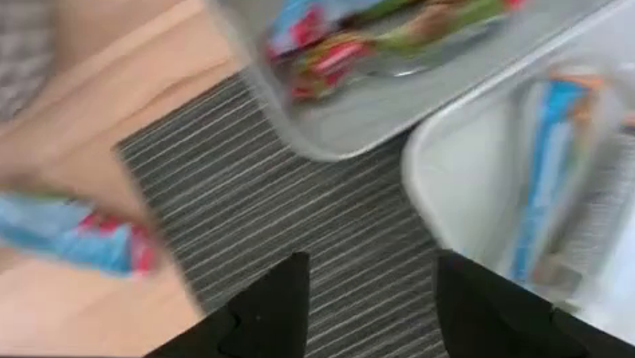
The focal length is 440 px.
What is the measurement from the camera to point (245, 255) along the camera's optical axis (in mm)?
248

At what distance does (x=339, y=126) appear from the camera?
24.0 cm

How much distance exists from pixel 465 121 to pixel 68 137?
0.760ft

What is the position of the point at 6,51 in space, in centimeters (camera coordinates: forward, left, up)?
(23.0, 16.5, 6.7)

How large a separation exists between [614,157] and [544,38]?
0.072m

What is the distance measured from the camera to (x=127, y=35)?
0.851 feet

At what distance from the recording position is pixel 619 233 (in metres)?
0.204

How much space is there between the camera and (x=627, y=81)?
0.214 metres

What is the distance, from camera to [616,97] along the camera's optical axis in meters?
0.219

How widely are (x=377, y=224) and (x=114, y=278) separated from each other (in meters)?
0.159

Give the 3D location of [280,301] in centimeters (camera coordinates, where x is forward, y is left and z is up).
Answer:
(7.4, 0.6, -2.1)

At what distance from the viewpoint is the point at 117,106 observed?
0.848 feet

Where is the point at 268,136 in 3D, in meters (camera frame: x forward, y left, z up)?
(0.248, 0.028, 0.024)

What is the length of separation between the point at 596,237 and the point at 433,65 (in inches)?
4.73

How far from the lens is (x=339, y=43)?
220mm

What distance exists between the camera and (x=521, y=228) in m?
0.231

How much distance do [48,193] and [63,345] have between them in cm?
9.2

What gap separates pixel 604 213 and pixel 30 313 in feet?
1.075
